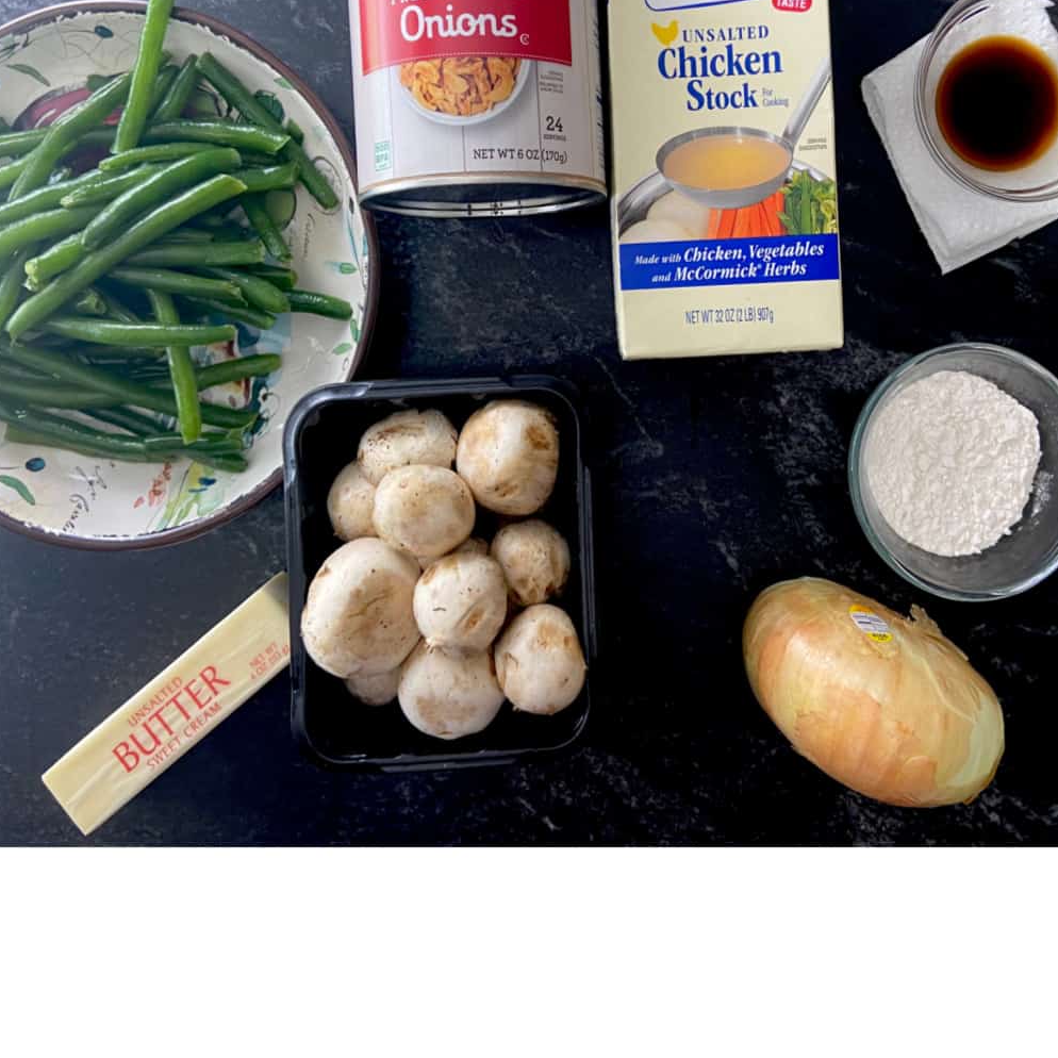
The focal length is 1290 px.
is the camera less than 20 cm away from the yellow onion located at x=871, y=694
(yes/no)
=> No
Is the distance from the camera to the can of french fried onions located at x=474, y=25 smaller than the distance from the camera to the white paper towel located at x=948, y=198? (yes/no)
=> Yes
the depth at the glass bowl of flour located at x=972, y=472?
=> About 52.6 cm.
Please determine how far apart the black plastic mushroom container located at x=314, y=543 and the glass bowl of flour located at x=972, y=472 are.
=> Around 26.4 cm, point to point.
